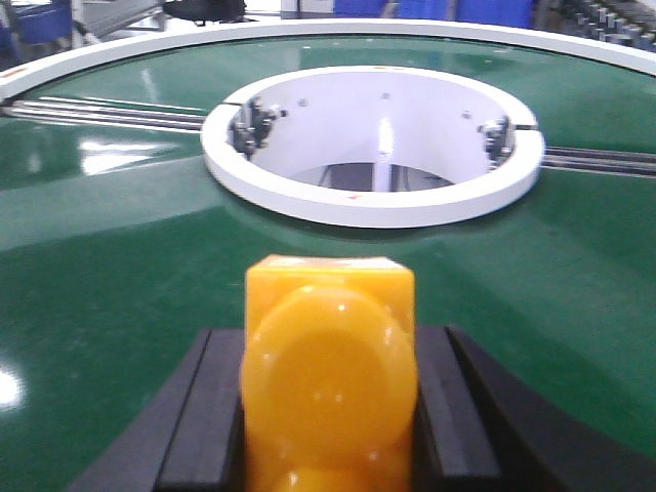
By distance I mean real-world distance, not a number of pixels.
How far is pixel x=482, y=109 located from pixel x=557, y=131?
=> 0.15 metres.
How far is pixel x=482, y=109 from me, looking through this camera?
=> 1.04 metres.
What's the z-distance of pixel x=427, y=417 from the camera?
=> 0.11 metres.
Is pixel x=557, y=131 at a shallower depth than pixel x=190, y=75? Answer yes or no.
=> Yes.
